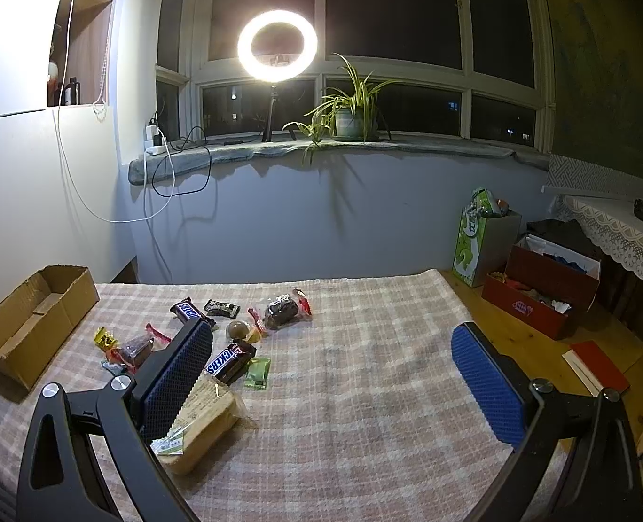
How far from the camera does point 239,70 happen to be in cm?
124.4

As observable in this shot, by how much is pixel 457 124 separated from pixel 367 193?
1.124 metres

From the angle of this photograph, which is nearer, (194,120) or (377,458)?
(377,458)

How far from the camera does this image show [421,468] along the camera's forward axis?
19.4 cm

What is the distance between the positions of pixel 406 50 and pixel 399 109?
0.371 metres

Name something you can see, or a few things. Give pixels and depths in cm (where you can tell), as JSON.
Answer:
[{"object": "small green packet", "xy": [257, 371], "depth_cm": 31.2}, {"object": "clear-wrapped pale bread slab", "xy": [200, 422]}]

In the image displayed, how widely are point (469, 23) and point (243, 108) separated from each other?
1493 millimetres

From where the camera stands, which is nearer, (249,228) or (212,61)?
(249,228)

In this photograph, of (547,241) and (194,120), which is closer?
(547,241)

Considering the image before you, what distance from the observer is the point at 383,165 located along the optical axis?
81.3 cm

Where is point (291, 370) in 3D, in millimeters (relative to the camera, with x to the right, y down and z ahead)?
(-35, 127, 318)

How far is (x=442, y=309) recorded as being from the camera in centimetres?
40.4

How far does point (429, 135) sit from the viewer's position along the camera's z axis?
148.7 cm

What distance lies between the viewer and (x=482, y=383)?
0.269 feet

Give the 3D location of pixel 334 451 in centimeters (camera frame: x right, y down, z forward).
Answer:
(1.0, 17.2, 21.9)

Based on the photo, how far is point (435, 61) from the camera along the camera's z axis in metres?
1.289

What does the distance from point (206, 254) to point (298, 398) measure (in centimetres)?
72.8

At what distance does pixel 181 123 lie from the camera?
1.303m
